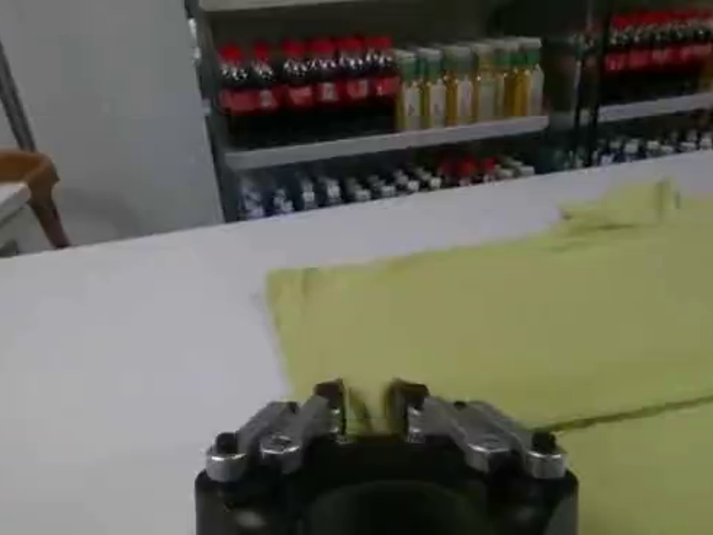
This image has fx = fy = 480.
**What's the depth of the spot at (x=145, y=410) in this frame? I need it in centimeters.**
25.3

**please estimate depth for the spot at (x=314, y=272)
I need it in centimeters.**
37.9

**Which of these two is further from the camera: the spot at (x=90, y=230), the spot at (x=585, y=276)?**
spot at (x=90, y=230)

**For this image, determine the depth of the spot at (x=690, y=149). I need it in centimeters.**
153.3

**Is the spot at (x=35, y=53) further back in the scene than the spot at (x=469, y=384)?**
yes

